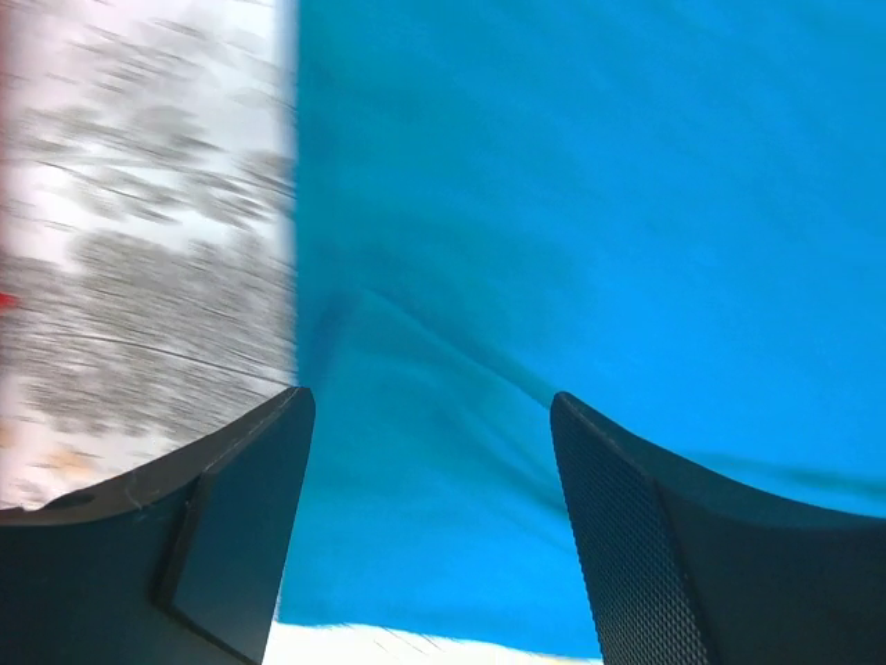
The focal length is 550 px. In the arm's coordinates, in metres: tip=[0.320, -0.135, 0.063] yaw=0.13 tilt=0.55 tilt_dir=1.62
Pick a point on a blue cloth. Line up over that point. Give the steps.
Blue cloth: pixel (611, 201)
Spot straight below the gripper: (422, 343)
Offset right in the image ≈ 0.062 m
Offset up in the image ≈ 0.050 m
Image right, in the arm's axes = (cos(yaw), sin(yaw)) = (cos(0.13), sin(0.13)) = (0.992, 0.130)
Image up, in the arm's axes = (-sin(yaw), cos(yaw)) = (-0.130, 0.992)
Move = offset right · image right + offset up · image up = 0.062 · (0.992, 0.130) + 0.050 · (-0.130, 0.992) = (0.055, 0.058) m
New position = tip + move = (0.320, -0.135) + (0.055, 0.058) = (0.375, -0.077) m
Distance to move = √(0.055² + 0.058²) = 0.080 m
Lined up before the move (within 0.02 m)? 0.080 ≥ 0.02, so no
